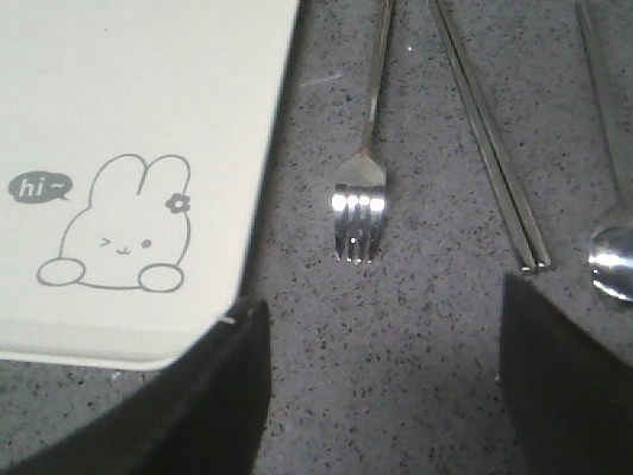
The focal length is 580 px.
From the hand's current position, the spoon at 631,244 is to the right.
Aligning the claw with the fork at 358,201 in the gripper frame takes 13mm left and 38mm down.
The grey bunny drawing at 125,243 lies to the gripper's left.
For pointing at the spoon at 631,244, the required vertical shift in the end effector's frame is down.
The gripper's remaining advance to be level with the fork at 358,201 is 160mm.
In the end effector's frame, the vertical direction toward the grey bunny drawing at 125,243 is down.
